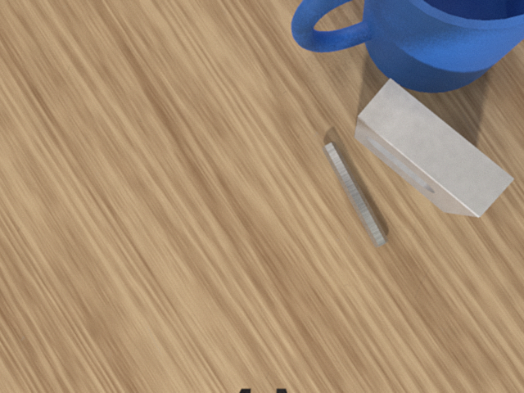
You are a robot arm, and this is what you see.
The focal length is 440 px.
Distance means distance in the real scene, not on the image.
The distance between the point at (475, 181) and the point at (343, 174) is 0.076 m.
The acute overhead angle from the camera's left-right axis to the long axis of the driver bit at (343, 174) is 62 degrees.
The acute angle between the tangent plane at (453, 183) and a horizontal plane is 0 degrees.
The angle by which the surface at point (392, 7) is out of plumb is 0 degrees.
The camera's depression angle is 80 degrees.
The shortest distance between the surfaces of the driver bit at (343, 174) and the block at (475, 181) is 0.010 m.
